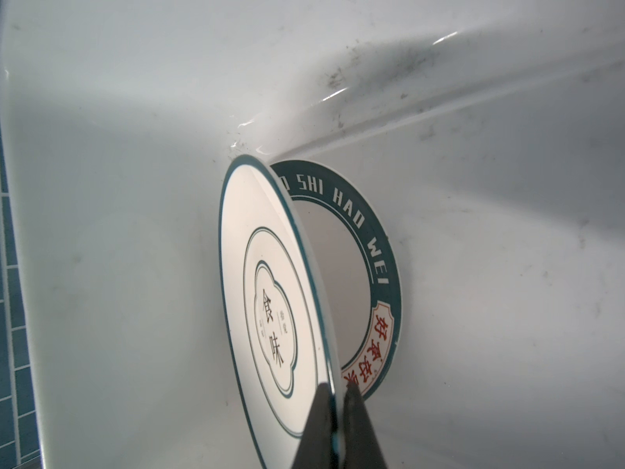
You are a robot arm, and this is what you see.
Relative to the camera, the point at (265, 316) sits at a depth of 0.17m.
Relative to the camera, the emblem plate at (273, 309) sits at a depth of 0.16m.
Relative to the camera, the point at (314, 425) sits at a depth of 0.07m.
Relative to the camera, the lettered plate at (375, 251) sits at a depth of 0.17m.
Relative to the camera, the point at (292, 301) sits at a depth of 0.14m.
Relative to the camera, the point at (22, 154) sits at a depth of 0.17m.
